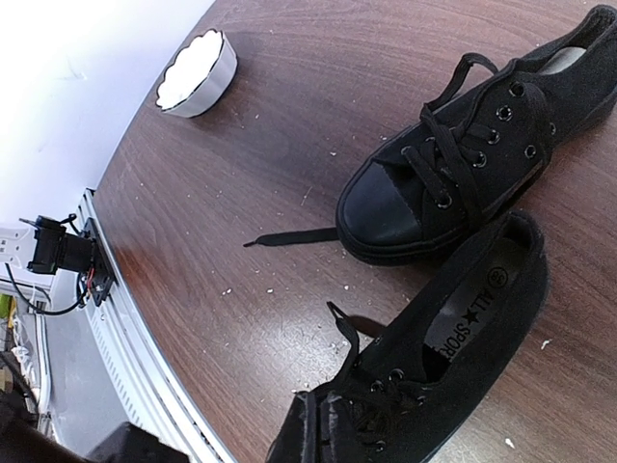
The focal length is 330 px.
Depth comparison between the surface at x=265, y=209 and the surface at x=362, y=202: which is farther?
the surface at x=265, y=209

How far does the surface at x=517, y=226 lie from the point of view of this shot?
12.9 cm

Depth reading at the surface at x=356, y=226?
20.2 cm

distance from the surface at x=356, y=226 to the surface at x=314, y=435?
14.5 cm

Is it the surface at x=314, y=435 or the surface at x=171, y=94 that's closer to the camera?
the surface at x=314, y=435

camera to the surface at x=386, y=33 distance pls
29.0 cm

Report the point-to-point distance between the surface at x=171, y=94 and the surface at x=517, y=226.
45.3 cm

